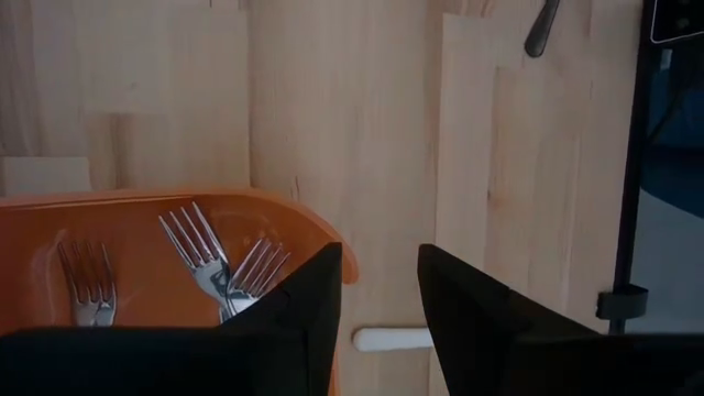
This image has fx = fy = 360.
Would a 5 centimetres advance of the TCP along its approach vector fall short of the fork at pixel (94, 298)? Yes
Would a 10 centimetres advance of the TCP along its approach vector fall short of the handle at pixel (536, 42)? Yes
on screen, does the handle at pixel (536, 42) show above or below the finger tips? The handle at pixel (536, 42) appears above the finger tips in the picture.
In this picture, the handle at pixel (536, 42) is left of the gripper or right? The answer is right.
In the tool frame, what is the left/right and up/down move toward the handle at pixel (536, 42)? Move the gripper 13.6 centimetres to the right and 7.9 centimetres up.
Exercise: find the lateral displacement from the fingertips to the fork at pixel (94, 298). About 17.0 centimetres to the left, I think.
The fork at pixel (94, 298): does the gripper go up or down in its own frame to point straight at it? To aim directly at the fork at pixel (94, 298), the end effector must shift, in its own frame, down.
